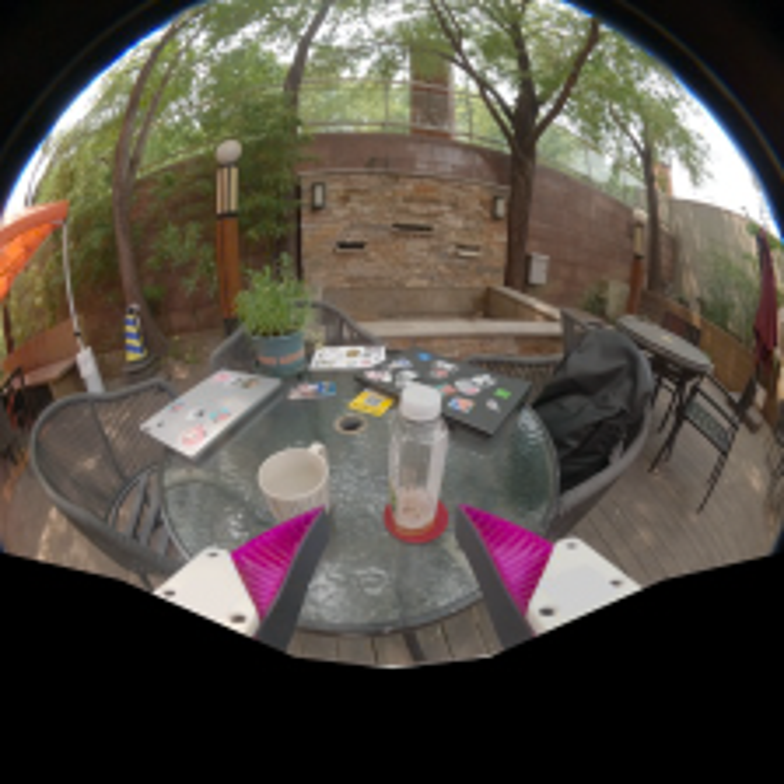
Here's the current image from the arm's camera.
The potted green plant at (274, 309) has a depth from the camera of 68.1cm.
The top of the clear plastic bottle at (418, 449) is 18.8cm above the work surface.
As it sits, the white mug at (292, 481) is 8.2cm tall.
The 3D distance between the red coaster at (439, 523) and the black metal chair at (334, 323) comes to 107.6cm.
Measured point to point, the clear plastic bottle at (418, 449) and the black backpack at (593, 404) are 55.6cm apart.
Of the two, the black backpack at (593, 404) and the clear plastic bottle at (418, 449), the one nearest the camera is the clear plastic bottle.
